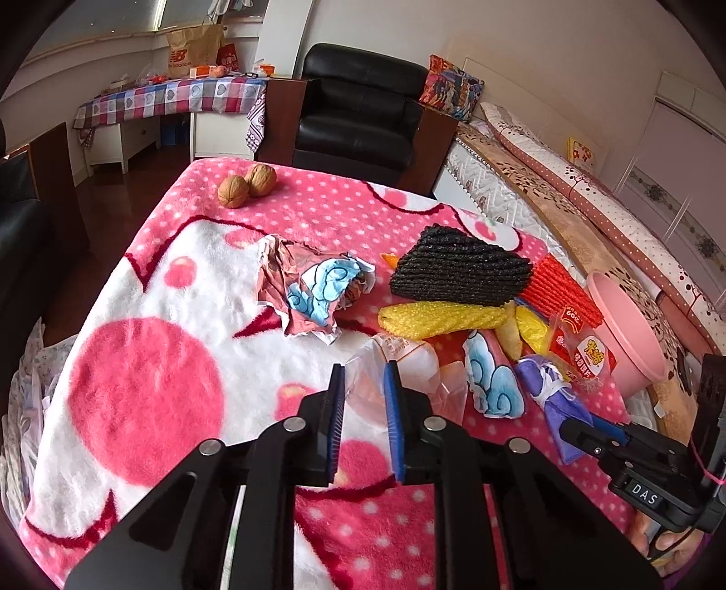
the cloud-print wrapper at <492, 377> z-depth: 17.0 cm
Euclidean pixel <540, 424>–the crumpled paper wrapper at <309, 286>: 20.5 cm
farther item, pixel <360, 360> vs pixel <213, 315>: Pixel <213, 315>
pink blanket (x, y): <145, 363>
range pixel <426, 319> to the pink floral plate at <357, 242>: Pink floral plate not visible
black armchair (x, y): <359, 109>
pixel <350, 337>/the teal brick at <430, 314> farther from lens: Teal brick not found
